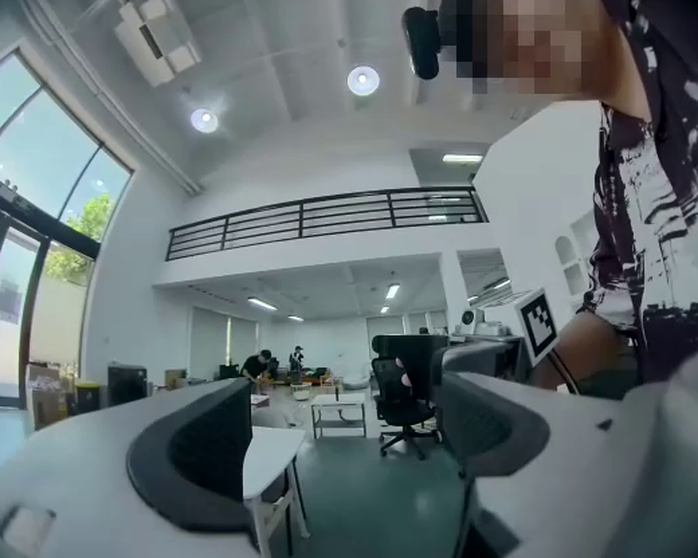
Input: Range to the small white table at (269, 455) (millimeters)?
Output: Roughly 691 millimeters from the viewpoint.
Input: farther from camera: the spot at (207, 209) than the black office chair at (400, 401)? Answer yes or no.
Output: Yes.
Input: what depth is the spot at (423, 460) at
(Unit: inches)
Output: Roughly 63.3 inches.
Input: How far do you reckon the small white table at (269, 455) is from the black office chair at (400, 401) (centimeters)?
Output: Around 196.0 centimeters.
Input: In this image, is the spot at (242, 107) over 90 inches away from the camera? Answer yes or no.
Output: Yes.
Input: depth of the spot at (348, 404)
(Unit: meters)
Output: Estimated at 2.507 meters.
